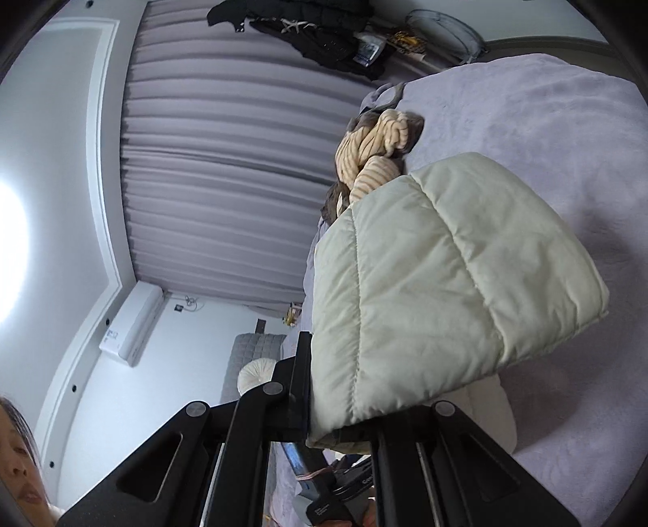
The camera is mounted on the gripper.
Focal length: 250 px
> Which object lies further away from the lens, pixel [150, 178] or pixel [216, 263]?
Pixel [216, 263]
> How far off is pixel [294, 211] from whoever took this picture? Report lengths in metres.
Approx. 1.79 meters
> Which one is deeper in the image, pixel [150, 341] or pixel [202, 300]?
Pixel [202, 300]
> Estimate depth: pixel [134, 168]. Report lengths in metres.
Approx. 1.45 meters
> In this picture, how far from the camera is pixel [110, 251]? Report lengths in metres.
Approx. 1.60 meters
> Determine the distance from pixel [202, 300] to pixel [150, 178]. Report lengths in metres.
Approx. 1.37 meters
